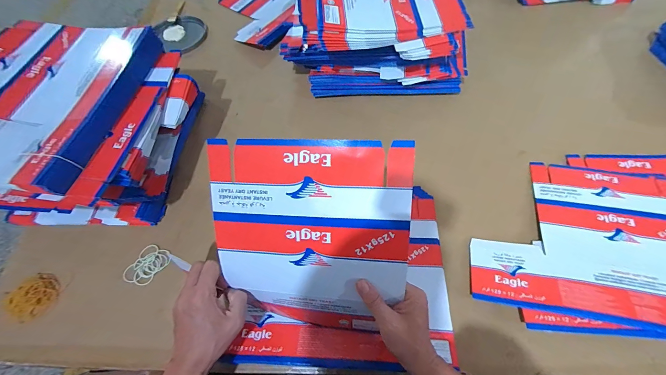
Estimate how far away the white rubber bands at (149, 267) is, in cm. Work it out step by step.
Edges: (128, 282), (163, 249)
True size: about 8.9 cm
Size in the image = sqrt((163 - 128)^2 + (282 - 249)^2) = 48 px
Focal length: about 290 px
Distance = focal length * true size / size in the image = 290 * 8.9 / 48 = 53.8 cm
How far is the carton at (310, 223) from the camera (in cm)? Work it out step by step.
Edges: (214, 234), (409, 234)
True size: about 24.1 cm
Size in the image = 409 - 214 = 195 px
Distance = focal length * true size / size in the image = 290 * 24.1 / 195 = 35.8 cm
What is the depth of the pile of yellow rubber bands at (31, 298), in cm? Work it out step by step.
Edges: (8, 314), (57, 279)
True size: about 10.8 cm
Size in the image = sqrt((57 - 8)^2 + (314 - 279)^2) = 60 px
Distance = focal length * true size / size in the image = 290 * 10.8 / 60 = 52.2 cm
